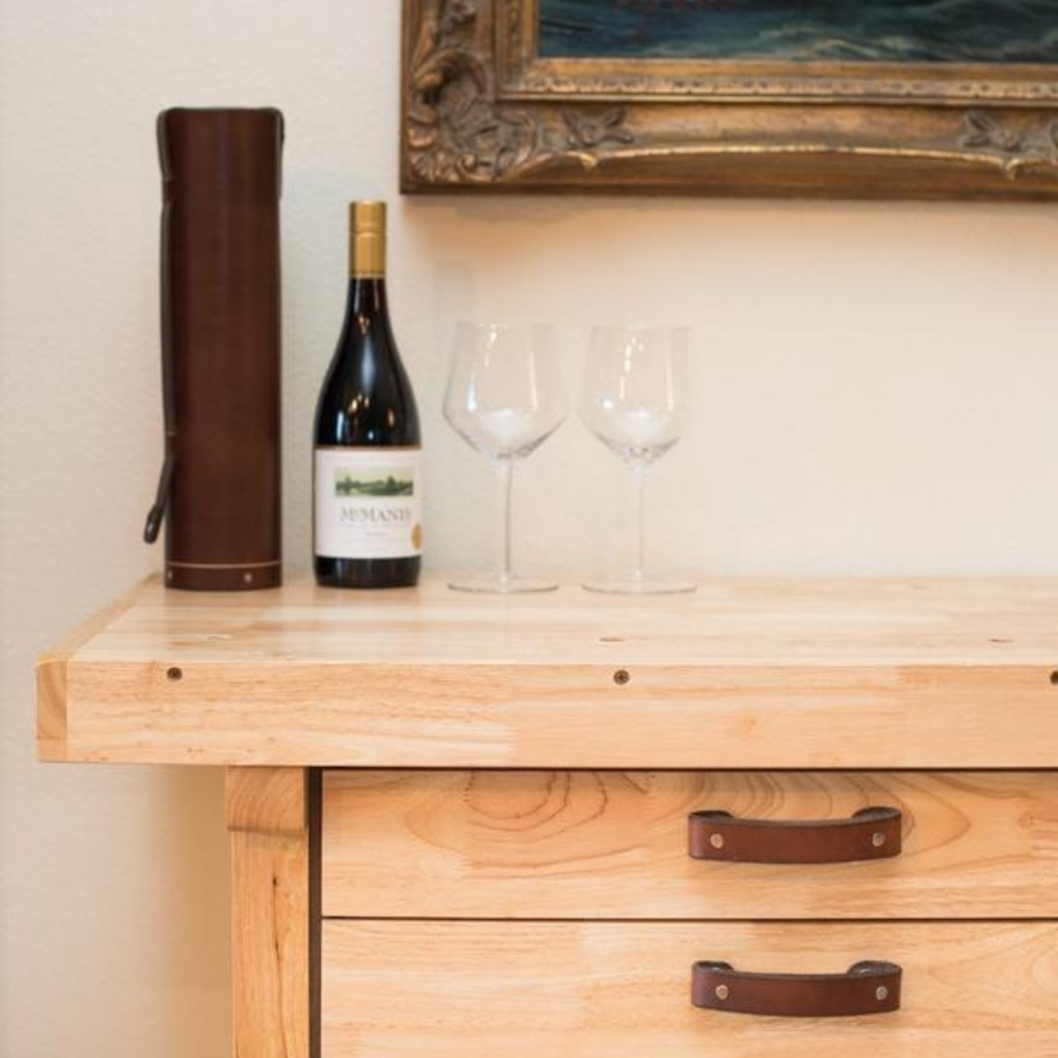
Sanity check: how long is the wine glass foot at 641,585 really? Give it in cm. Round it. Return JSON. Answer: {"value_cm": 9}
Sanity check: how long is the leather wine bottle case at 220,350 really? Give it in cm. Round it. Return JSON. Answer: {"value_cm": 36}
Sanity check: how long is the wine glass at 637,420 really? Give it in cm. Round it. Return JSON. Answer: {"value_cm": 21}
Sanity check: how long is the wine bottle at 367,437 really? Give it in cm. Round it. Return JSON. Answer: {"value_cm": 30}
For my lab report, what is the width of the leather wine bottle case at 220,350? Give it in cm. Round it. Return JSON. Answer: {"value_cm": 9}
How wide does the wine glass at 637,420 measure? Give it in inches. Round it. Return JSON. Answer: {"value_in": 3}
